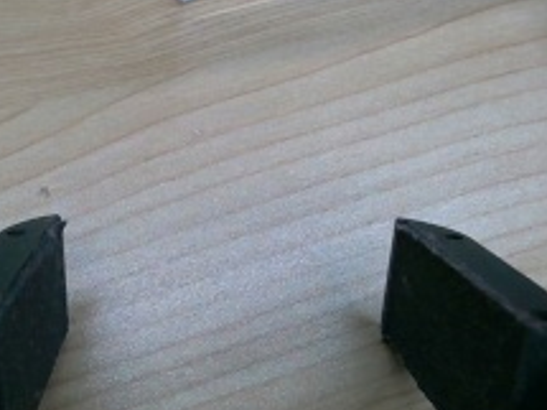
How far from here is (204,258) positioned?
0.536 feet

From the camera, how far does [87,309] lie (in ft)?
0.480

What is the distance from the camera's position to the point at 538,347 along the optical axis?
8.4 cm

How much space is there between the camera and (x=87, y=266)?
5.98 inches
